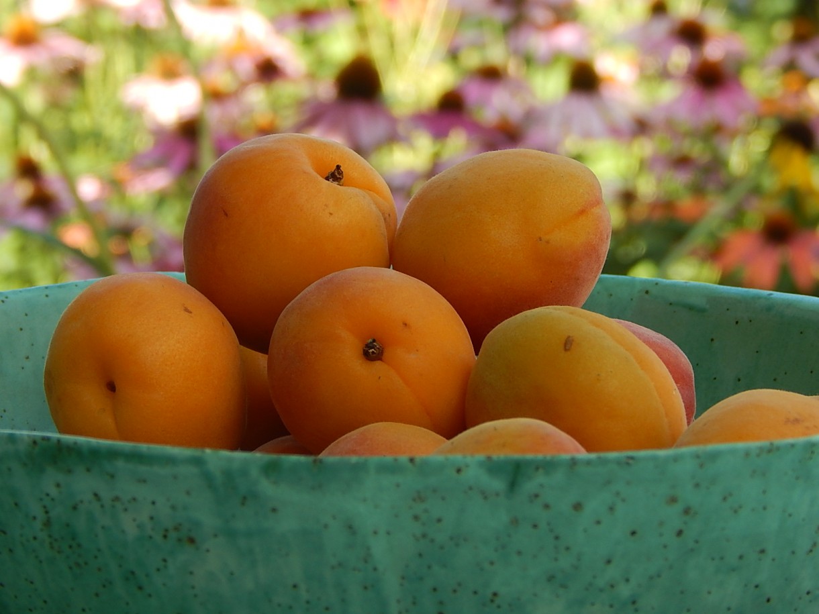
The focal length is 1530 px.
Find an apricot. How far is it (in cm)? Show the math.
Pixel: (576, 380)
Edge pixels: (477, 354), (684, 410)
Apparent size = √((684 − 477)² + (410 − 354)²) = 214 px
Physical size ≈ 5.0 cm
Distance = focal length × physical size ÷ apparent size = 1530 × 5.0 ÷ 214 = 35.7 cm
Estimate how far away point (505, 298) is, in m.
0.385
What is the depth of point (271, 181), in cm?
38.6
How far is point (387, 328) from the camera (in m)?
0.367
